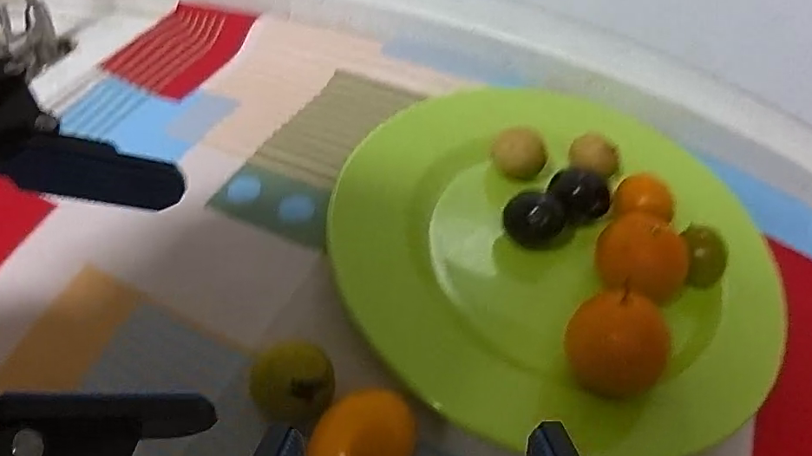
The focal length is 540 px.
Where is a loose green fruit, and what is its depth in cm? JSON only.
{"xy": [292, 381], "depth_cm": 17.0}
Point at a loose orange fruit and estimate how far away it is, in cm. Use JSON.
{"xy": [362, 442], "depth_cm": 15.7}
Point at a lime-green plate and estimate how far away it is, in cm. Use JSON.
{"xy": [486, 371], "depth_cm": 19.0}
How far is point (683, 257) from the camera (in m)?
0.204
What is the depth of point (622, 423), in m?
0.178
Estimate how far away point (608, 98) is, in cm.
28.8
